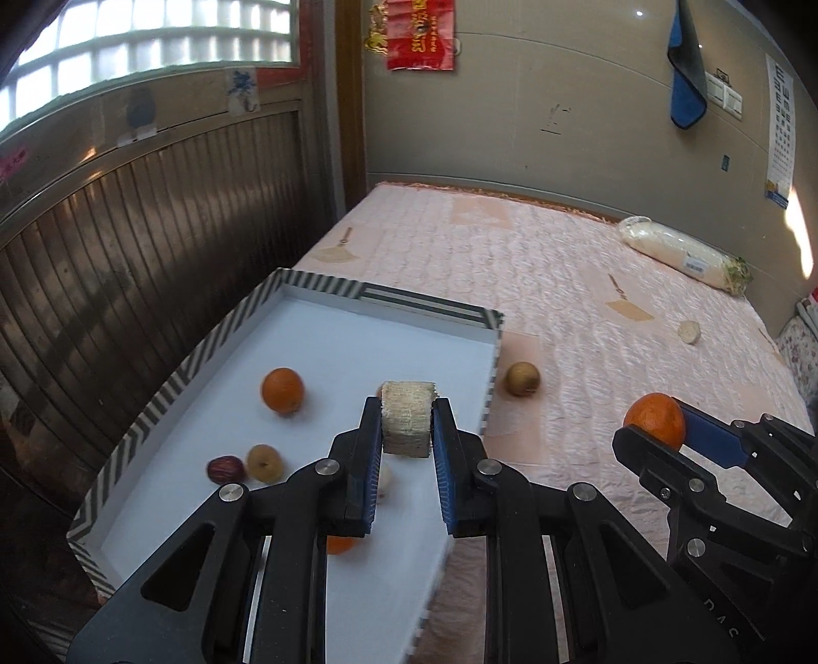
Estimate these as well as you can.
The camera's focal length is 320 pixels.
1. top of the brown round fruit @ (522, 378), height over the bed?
Around 2.3 centimeters
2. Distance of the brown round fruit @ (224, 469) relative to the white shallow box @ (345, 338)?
Around 15.2 centimeters
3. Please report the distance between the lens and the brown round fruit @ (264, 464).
Around 16.5 centimeters
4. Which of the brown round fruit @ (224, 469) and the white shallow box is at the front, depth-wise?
The brown round fruit
